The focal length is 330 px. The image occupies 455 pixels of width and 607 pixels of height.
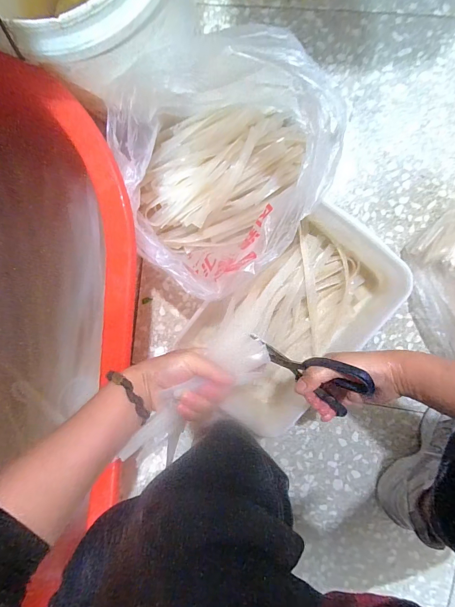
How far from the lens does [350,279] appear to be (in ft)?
1.712

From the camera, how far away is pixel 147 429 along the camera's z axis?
14.82 inches

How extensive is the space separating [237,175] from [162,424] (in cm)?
35.3

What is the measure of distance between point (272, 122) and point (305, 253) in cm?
19.8

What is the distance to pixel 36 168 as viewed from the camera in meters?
0.518

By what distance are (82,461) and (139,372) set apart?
0.331ft

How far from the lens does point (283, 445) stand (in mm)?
575

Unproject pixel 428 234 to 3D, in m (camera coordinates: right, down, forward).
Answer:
(0.296, -0.102, 0.492)

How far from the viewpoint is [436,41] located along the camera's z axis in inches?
19.95

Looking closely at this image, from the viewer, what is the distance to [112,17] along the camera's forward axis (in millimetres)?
313

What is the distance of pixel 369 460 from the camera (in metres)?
0.566

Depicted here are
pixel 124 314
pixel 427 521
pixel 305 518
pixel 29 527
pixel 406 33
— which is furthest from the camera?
pixel 305 518

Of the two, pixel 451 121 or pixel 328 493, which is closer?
pixel 451 121

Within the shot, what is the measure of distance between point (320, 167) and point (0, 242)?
51.8cm

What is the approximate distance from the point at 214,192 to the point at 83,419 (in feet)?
1.148

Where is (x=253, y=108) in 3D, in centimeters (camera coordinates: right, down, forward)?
(3.9, -29.0, 49.5)

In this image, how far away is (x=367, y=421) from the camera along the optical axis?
566 mm

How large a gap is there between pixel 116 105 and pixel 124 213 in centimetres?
14.5

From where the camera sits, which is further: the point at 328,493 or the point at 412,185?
the point at 328,493

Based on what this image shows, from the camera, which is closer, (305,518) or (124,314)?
(124,314)

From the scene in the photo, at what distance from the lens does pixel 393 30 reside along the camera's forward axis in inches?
20.12

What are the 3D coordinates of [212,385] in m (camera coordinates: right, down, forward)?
(-0.017, 0.094, 0.382)

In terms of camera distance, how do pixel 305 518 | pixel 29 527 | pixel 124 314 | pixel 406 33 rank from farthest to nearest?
pixel 305 518
pixel 406 33
pixel 124 314
pixel 29 527
